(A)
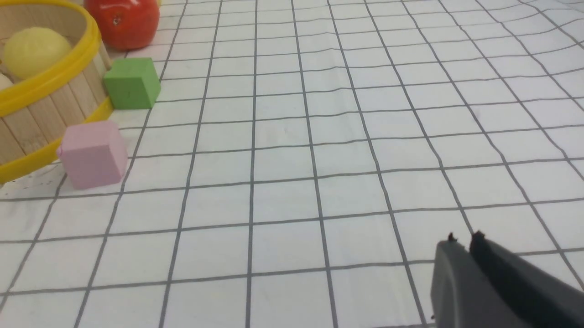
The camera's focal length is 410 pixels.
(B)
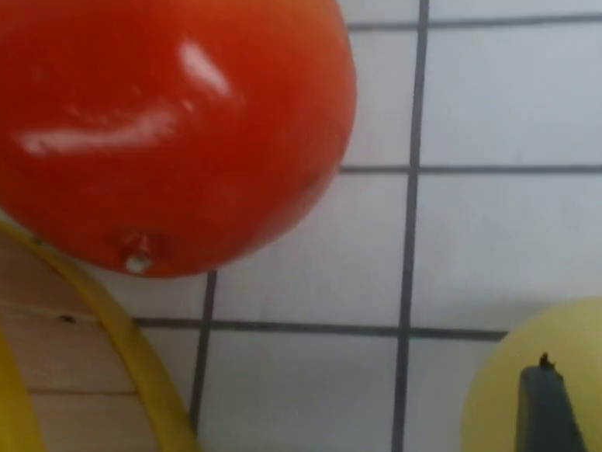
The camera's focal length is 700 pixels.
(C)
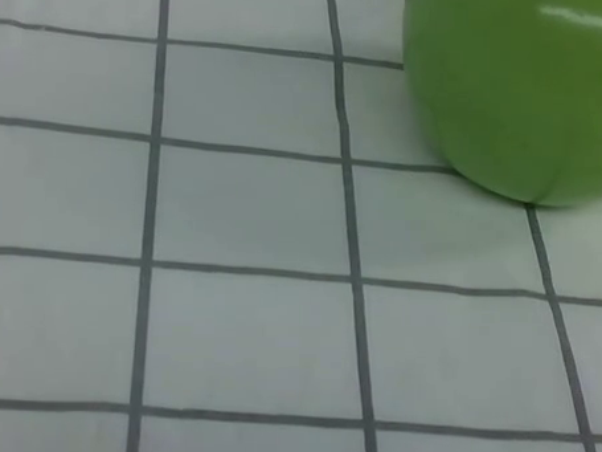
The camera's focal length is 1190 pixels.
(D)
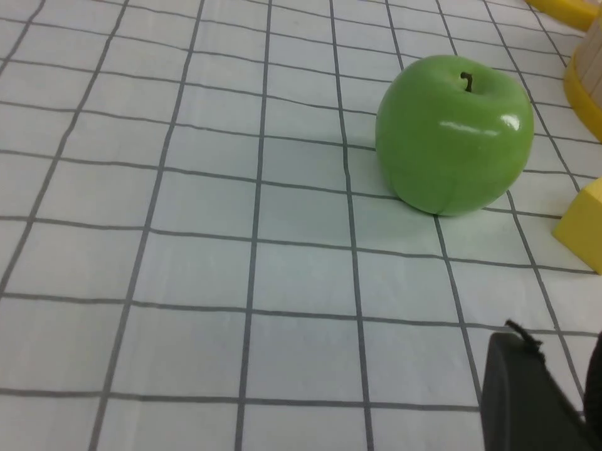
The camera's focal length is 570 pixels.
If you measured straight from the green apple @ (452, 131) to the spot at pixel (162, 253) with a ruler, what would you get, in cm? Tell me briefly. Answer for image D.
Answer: Roughly 13.8 centimetres.
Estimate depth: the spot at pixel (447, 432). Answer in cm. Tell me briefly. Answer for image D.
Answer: Roughly 20.8 centimetres from the viewpoint.
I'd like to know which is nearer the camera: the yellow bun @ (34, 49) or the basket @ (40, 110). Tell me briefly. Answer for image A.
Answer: The basket, it seems.
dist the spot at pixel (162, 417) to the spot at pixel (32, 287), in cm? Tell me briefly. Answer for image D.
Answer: Straight line: 7.5 centimetres.
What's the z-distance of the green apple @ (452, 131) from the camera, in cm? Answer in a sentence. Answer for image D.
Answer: I'd say 25.1 centimetres.
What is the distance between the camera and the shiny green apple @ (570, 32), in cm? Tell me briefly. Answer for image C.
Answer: 25.4 centimetres or so.
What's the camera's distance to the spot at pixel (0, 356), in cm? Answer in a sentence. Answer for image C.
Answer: It's 23.4 centimetres away.
